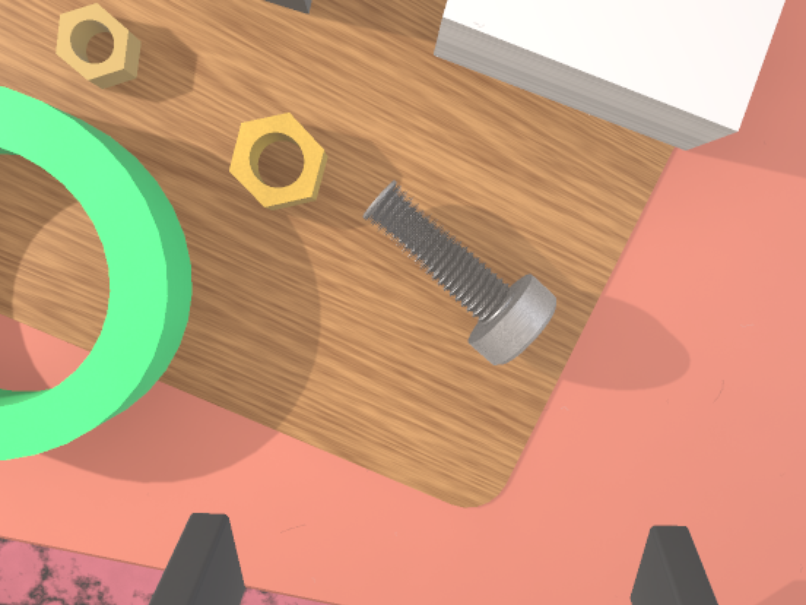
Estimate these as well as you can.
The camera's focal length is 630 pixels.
What distance separates the spot at pixel (70, 421) from the camera in cm? Roughly is fine. Return JSON.
Answer: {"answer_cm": 19}
I wonder which is closer to the gripper fingertips, the nut @ (79, 38) or the nut @ (256, 145). Return JSON.
Answer: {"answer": "nut @ (256, 145)"}
The spot at pixel (202, 443) left of the gripper? Return JSON.
Answer: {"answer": true}
How far is the block @ (622, 57) displaced sideways from the gripper fingers in cm? Roughly is fine. Return JSON. Use signs: + is right.
Answer: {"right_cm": 5}
Is the bolt less than 4 cm from the gripper's fingertips? Return JSON.
Answer: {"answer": false}
Does reaching the roll of tape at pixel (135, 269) mean moving the hand left or right? Return JSON.
Answer: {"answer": "left"}
Estimate the straight-line distance from the gripper tips to the spot at pixel (522, 238). [cm] Roughly is fine. Return JSON.
Answer: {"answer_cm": 12}
